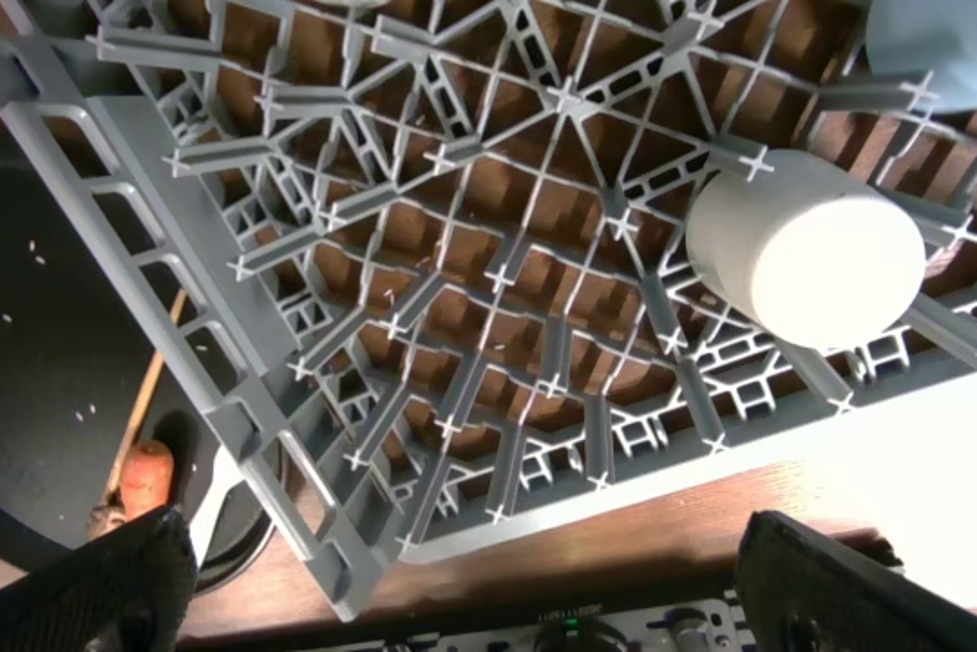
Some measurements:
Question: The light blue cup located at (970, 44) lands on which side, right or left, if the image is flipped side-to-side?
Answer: left

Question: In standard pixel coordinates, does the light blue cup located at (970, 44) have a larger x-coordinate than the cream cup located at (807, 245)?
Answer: yes

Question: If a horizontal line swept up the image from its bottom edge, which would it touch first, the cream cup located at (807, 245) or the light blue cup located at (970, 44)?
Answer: the cream cup

